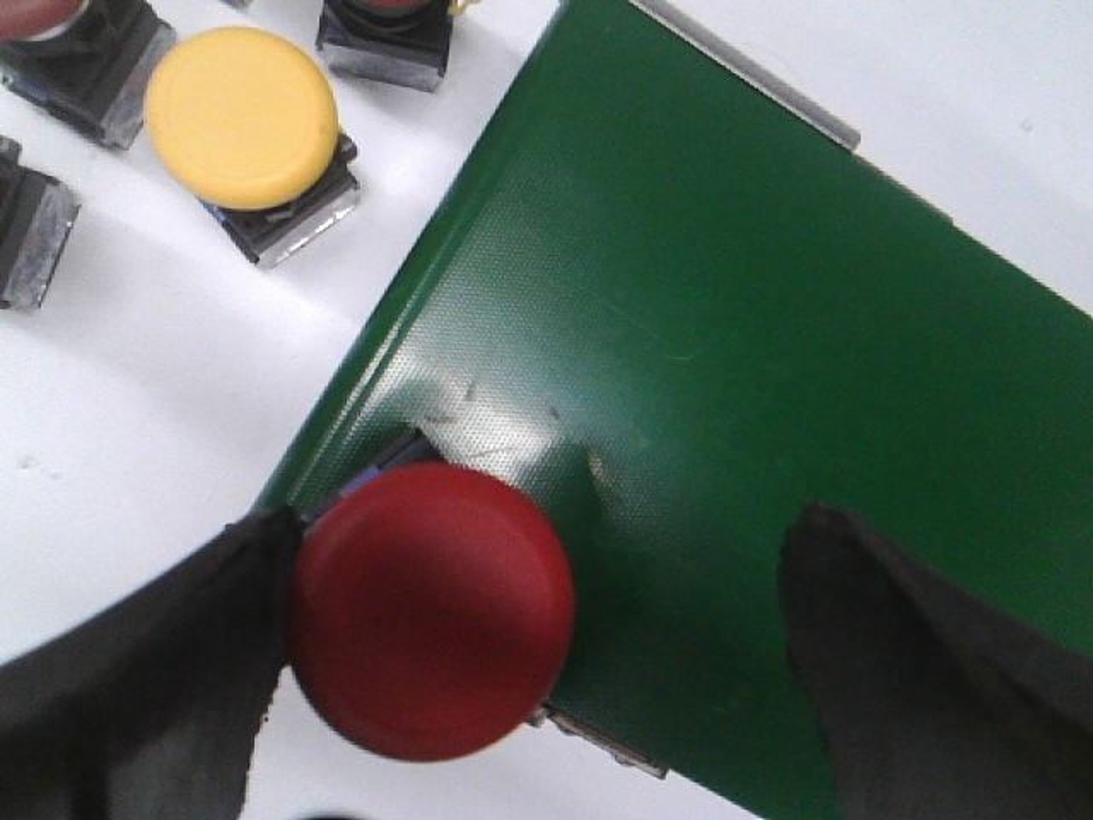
width of the red button at pixel column 431, row 622? Report lengths in cm. Roughly is fine. Answer in a sentence.
The real-world width of the red button at pixel column 431, row 622 is close to 4 centimetres.
How far is it from the green conveyor belt at pixel column 670, row 315 over to the red button at pixel column 431, row 622? Report lengths in cm. Roughly is fine. Answer in a sentence.
From the green conveyor belt at pixel column 670, row 315 to the red button at pixel column 431, row 622 it is 11 centimetres.
Which of the red button at pixel column 431, row 622 and the green conveyor belt is at the greater distance from the camera? Answer in a sentence.
From the camera's viewpoint, the farther of the red button at pixel column 431, row 622 and the green conveyor belt is the green conveyor belt.
